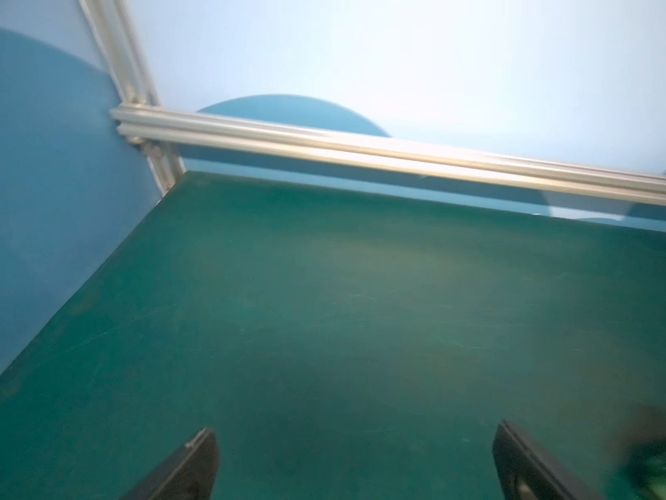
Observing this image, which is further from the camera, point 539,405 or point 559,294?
point 559,294

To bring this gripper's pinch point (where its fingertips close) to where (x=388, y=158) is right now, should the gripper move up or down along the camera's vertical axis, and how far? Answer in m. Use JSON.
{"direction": "up", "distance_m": 0.167}

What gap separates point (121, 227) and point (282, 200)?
200 millimetres

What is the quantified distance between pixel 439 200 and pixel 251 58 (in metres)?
0.317

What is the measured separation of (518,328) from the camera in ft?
0.938

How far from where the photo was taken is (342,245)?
361 mm

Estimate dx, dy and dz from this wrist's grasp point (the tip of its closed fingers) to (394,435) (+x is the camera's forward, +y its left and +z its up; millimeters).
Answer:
(123, -42, -84)

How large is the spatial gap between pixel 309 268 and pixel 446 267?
0.560 feet

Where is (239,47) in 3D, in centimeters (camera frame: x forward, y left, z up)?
(36.4, 11.2, 23.0)

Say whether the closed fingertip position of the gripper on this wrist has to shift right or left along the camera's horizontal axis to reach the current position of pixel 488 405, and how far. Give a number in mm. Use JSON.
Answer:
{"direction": "right", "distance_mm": 131}

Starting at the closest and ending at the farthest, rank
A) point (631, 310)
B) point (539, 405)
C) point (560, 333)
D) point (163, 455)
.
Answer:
point (163, 455) < point (539, 405) < point (560, 333) < point (631, 310)

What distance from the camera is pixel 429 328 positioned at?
0.282m

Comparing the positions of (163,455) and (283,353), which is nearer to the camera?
(163,455)

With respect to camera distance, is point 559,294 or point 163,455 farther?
point 559,294

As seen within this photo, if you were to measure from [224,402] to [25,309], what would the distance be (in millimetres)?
202

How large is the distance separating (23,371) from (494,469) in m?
0.387

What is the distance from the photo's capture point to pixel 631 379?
25.1 cm

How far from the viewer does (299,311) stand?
0.954 feet

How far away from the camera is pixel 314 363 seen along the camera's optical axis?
25.4 centimetres

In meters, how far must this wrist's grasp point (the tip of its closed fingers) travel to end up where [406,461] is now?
0.155

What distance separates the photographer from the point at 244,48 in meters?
0.364

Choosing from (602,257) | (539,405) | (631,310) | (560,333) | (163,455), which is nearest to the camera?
(163,455)

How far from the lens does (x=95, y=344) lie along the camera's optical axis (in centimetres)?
26.1

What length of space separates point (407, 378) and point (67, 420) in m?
0.269

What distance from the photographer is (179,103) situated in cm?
41.5

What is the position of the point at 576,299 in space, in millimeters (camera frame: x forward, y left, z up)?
(317, -299, -57)

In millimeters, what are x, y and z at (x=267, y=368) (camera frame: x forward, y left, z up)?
(250, 57, -100)
